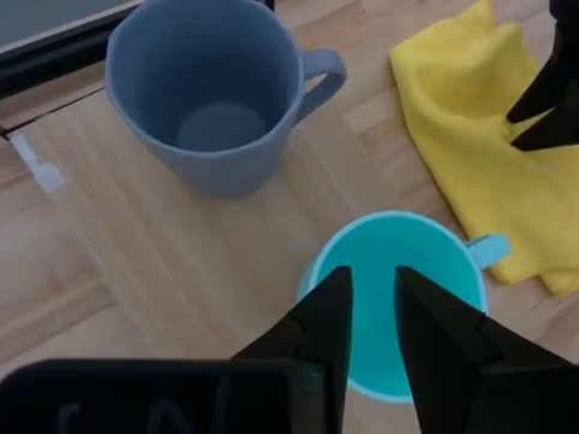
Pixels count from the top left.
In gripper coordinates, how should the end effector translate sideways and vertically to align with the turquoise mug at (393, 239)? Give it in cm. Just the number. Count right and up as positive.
[1.8, -2.5]
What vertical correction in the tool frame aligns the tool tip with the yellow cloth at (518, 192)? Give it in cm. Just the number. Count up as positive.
-3.5
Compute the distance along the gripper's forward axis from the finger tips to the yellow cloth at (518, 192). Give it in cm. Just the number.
22.3
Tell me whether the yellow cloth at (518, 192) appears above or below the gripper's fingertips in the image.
above
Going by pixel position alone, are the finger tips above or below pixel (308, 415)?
above
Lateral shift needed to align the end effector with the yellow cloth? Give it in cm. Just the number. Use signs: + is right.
14.1
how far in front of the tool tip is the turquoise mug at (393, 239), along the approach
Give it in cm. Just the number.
9.5
